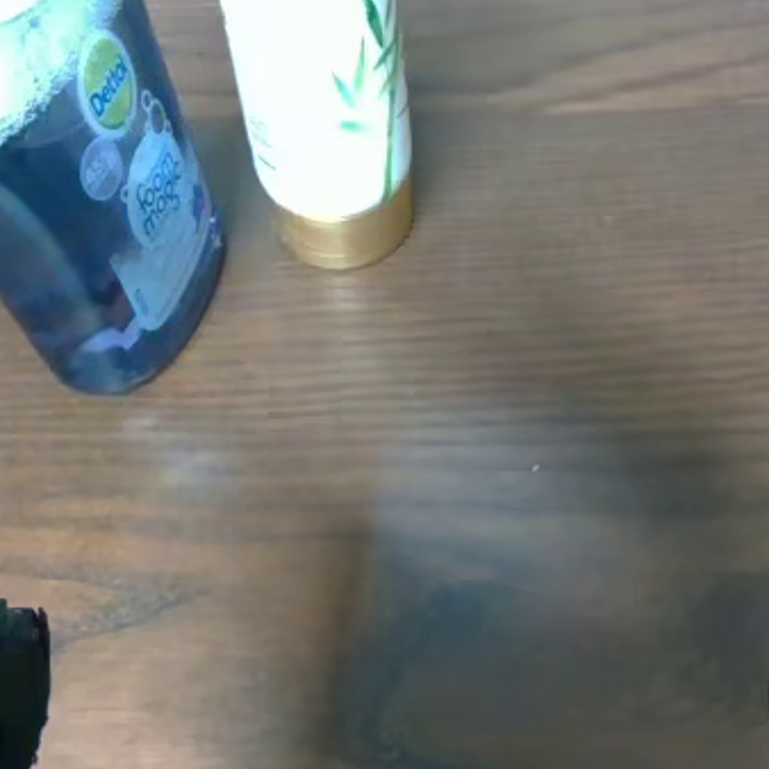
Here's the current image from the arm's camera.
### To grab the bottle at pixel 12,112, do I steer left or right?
left

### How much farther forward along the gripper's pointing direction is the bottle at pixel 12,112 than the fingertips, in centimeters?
9.0 centimetres

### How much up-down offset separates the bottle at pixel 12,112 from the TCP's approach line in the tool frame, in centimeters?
up: 6.3 centimetres

